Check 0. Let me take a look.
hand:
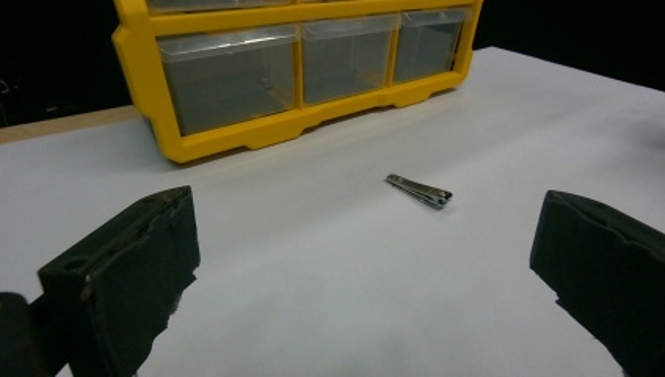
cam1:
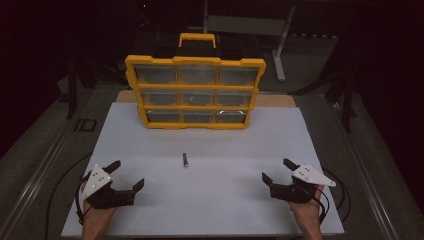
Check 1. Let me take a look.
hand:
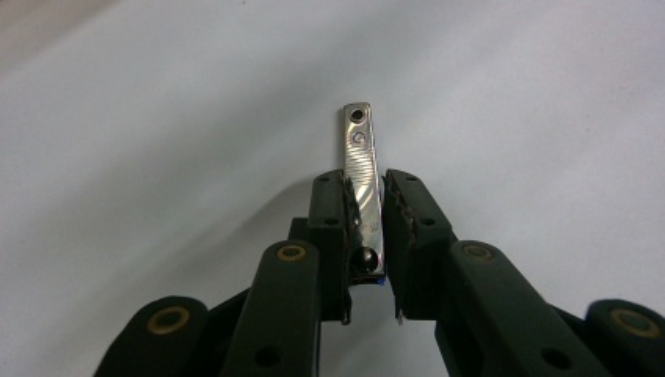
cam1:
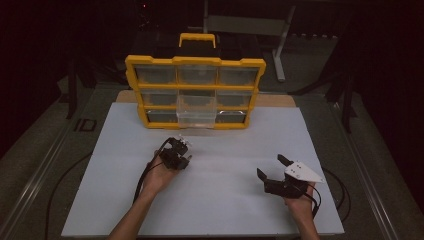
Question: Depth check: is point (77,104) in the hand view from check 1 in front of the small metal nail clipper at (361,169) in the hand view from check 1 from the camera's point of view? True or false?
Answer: False.

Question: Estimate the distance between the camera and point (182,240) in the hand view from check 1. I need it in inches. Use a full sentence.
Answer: The camera is separated from point (182,240) in the hand view from check 1 by 4.3 in.

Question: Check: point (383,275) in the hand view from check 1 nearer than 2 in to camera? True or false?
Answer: False.

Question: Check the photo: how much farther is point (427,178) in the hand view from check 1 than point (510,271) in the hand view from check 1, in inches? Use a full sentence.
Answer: Depth-wise, point (427,178) in the hand view from check 1 exceeds point (510,271) in the hand view from check 1 by 1.9 in.

